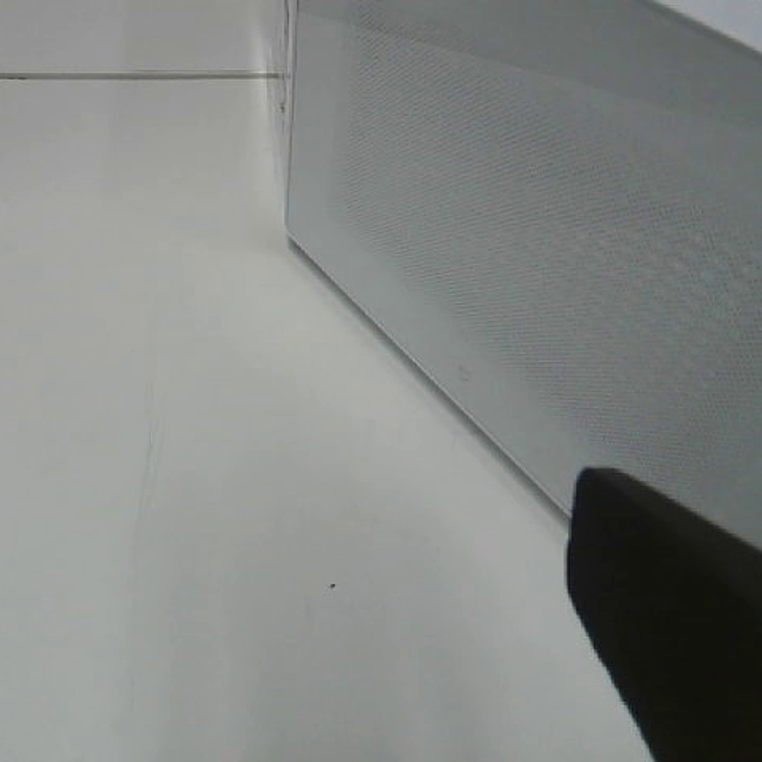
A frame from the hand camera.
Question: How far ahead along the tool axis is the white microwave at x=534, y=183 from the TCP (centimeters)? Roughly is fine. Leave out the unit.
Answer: 23

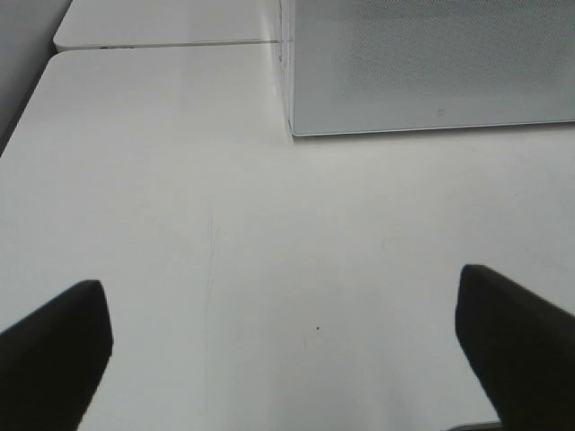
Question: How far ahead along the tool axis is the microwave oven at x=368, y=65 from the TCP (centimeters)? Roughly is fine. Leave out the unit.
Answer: 38

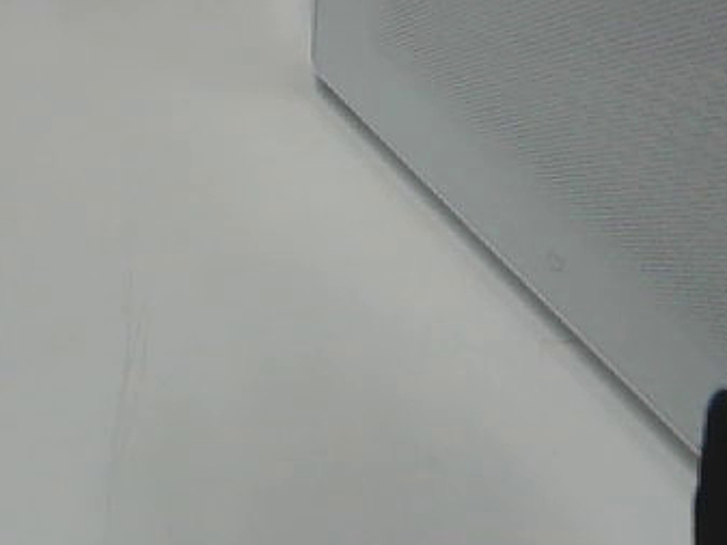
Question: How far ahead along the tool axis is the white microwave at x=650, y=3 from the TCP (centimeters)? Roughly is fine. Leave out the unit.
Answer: 23

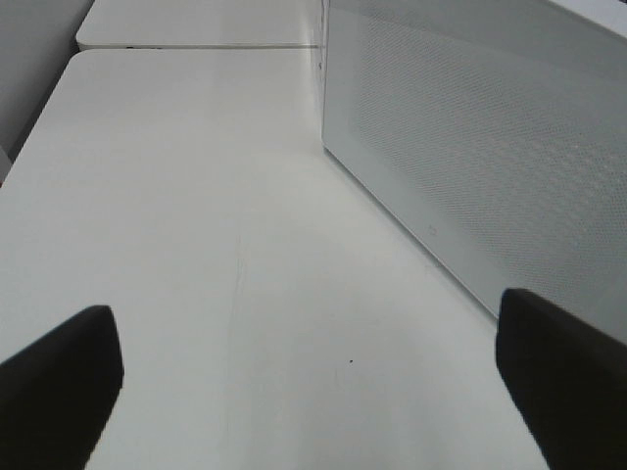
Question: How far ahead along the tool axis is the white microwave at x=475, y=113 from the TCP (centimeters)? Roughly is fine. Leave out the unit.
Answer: 23

